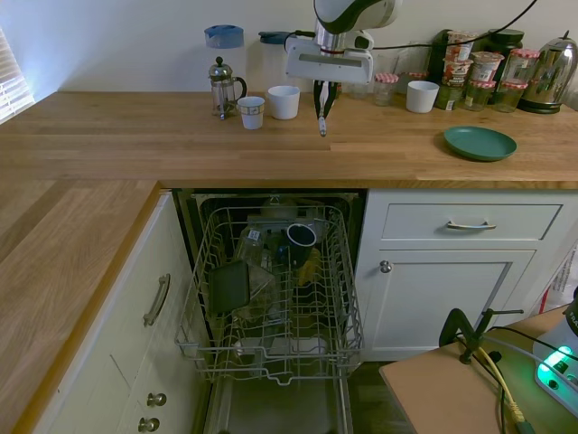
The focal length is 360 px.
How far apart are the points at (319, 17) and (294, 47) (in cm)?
15.4
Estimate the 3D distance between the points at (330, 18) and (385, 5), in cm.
10.6
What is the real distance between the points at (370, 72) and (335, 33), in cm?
18.7
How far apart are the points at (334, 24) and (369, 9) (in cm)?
6.3
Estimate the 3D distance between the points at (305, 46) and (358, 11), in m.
0.205
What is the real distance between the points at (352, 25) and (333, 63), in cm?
17.4
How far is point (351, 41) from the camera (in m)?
0.734
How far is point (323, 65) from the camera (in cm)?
78.5
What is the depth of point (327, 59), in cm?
77.8
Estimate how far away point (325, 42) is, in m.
0.734
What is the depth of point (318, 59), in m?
0.779
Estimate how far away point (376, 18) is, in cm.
63.0
